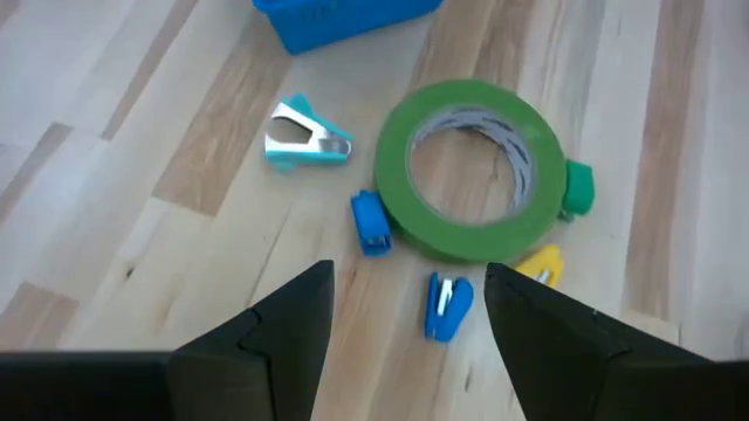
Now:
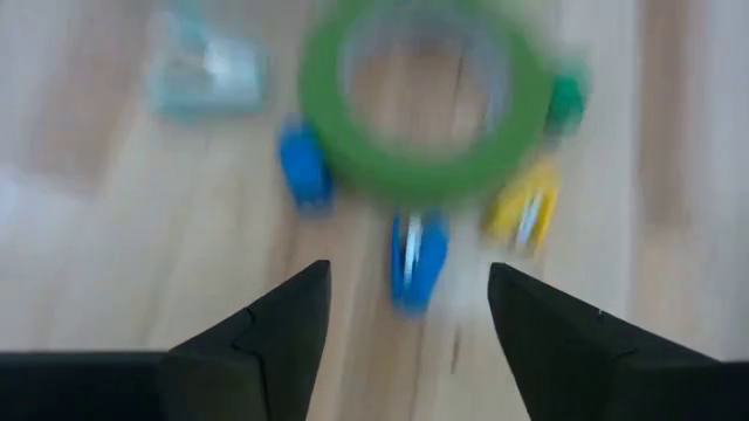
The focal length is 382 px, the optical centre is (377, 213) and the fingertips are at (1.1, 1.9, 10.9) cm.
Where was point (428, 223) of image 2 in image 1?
[460, 279]
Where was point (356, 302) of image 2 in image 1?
[396, 329]
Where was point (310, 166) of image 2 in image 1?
[373, 215]
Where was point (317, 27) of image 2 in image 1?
[395, 110]
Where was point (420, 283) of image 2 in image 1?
[449, 322]
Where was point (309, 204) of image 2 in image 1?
[371, 249]
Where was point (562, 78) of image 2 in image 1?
[573, 183]
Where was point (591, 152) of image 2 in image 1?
[592, 243]
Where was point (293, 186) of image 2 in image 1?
[359, 229]
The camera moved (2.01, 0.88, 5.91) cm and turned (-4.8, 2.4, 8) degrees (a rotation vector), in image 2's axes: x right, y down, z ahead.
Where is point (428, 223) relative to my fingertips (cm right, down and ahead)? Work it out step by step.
Same point in image 1: (460, 279)
Lens distortion: small
Corrected for the turn = (460, 279) rotated by (4.8, -2.4, -8) degrees = (449, 235)
Disparity in x = 449 - 428 = 21 px
Pixels from centre = 449 - 377 = 72 px
Depth = (focal length * move right - pixels from centre * move ahead) / disparity = (382 * 2.01 - 72 * 5.91) / 21 = (767.82 - 425.52) / 21 = 342.3 / 21 = 16.3 cm
Right of the camera = (x - centre x) * depth / focal length = (428 - 377) * 16.3 / 382 = 2.2 cm
Down from the camera = (y - centre y) * depth / focal length = (223 - 213) * 16.3 / 382 = 0.4 cm
Offset = (right, down, depth) - fingertips = (2.2, 0.4, 16.3) - (1.1, 1.9, 10.9) = (1.1, -1.5, 5.4) cm
Between the fingers? no
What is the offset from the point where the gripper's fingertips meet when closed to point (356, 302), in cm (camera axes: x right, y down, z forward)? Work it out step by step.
Same point in image 1: (396, 329)
Lens distortion: small
Corrected for the turn = (396, 329) rotated by (4.8, -2.4, -8) degrees = (393, 292)
Disparity in x = 393 - 356 = 37 px
Pixels from centre = 393 - 377 = 16 px
Depth = (focal length * move right - pixels from centre * move ahead) / disparity = (382 * 2.01 - 16 * 5.91) / 37 = (767.82 - 94.56) / 37 = 673.26 / 37 = 18.2 cm
Right of the camera = (x - centre x) * depth / focal length = (356 - 377) * 18.2 / 382 = -1.0 cm
Down from the camera = (y - centre y) * depth / focal length = (302 - 213) * 18.2 / 382 = 4.2 cm
Offset = (right, down, depth) - fingertips = (-1.0, 4.2, 18.2) - (1.1, 1.9, 10.9) = (-2.1, 2.3, 7.3) cm
Between the fingers? no
